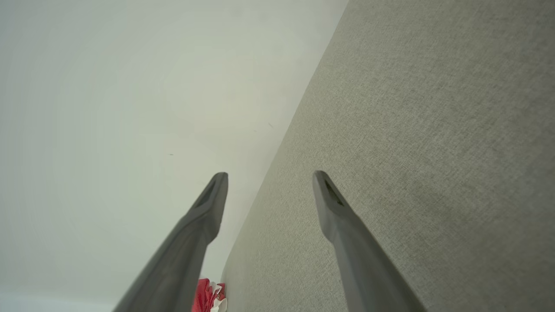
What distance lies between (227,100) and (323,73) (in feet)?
1.025

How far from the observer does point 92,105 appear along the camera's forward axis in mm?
549

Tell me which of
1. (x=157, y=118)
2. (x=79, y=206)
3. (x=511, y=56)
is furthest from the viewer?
(x=79, y=206)

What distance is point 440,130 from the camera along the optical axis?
0.472 ft

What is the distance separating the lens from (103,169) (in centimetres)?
65.3

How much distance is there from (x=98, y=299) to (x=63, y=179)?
76.1 centimetres

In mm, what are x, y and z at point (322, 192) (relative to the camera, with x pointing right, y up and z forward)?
(20, -9, 97)

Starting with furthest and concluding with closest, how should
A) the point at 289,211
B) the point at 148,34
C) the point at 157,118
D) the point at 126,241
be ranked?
1. the point at 126,241
2. the point at 157,118
3. the point at 148,34
4. the point at 289,211

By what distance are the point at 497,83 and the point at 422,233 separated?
3.98 inches

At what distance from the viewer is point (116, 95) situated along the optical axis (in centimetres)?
54.1

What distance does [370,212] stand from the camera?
0.595 feet

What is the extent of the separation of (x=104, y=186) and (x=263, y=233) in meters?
0.626

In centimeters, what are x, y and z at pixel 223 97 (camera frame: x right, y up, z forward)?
(-14.6, 20.2, 56.7)

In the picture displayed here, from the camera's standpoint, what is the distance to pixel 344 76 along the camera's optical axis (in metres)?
0.271

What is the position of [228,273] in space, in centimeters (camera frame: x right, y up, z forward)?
(-13.1, -26.7, 56.2)

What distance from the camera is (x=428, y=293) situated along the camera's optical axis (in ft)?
0.424

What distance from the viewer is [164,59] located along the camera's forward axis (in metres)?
0.506

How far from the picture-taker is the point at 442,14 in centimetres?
16.0

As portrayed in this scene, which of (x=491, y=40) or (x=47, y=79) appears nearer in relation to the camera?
(x=491, y=40)

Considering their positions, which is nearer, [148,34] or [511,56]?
[511,56]

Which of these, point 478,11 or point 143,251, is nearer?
point 478,11

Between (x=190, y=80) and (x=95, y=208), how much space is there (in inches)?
23.17

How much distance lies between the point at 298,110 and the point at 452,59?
0.280 m
